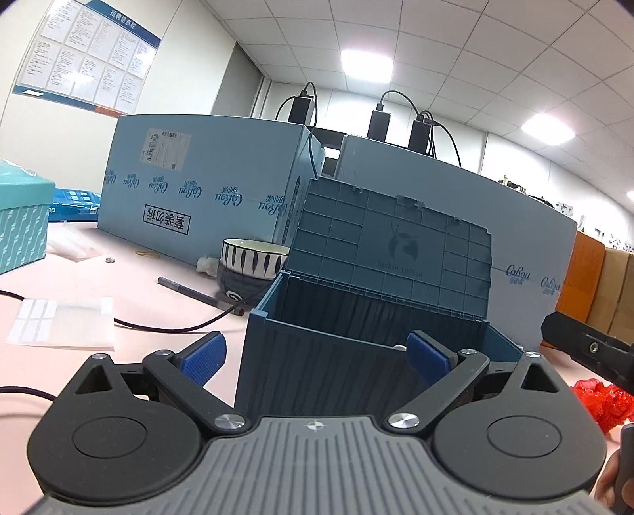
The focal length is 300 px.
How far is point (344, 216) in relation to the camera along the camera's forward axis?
0.867 feet

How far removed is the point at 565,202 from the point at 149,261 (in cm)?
484.7

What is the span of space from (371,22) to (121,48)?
1.985 metres

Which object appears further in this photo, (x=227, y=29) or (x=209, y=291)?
(x=227, y=29)

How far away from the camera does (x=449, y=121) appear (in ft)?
11.191

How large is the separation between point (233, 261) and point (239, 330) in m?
0.088

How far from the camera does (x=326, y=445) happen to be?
53mm

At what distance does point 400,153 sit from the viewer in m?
0.403

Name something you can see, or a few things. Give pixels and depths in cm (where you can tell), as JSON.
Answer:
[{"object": "grey pen", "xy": [186, 291], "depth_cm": 36.0}, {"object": "dark blue storage box", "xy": [317, 364], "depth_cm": 15.1}, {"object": "label sheet", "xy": [63, 321], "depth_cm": 19.7}, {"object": "striped bowl", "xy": [253, 258], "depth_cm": 34.8}, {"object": "black cable", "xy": [173, 330]}, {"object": "teal gift box", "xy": [20, 226]}]

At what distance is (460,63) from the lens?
2.022m

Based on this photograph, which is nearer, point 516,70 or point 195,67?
point 516,70

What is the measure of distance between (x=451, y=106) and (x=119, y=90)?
11.567 ft

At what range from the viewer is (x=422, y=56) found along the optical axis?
84.39 inches

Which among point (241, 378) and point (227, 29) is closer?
point (241, 378)

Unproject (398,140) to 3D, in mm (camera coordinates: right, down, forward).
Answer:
(1109, -1662, 3579)

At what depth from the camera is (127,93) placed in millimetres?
1596

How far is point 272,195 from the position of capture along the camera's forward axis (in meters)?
0.440

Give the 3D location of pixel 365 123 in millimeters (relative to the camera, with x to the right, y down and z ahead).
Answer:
(668, -1905, 3610)
